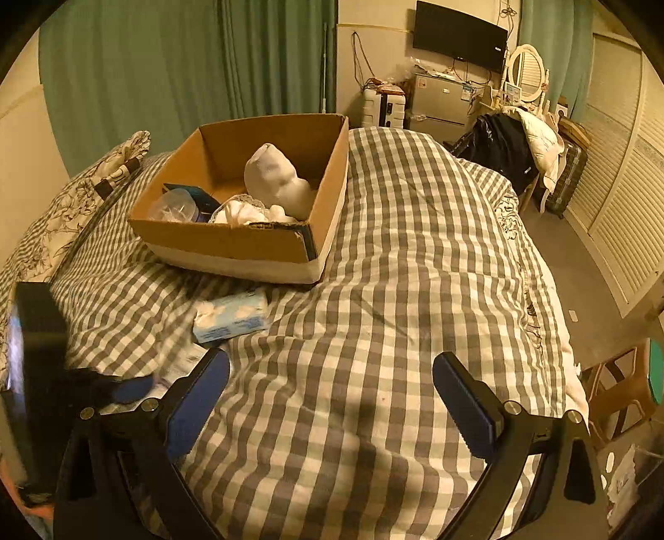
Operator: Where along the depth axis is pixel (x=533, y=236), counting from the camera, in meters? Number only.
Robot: 1.412
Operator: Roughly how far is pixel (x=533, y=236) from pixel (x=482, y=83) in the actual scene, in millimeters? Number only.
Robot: 1252
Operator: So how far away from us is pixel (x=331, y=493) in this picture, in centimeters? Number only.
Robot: 9.4
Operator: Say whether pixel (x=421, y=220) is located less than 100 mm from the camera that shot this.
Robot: No
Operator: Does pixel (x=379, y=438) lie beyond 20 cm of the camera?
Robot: No
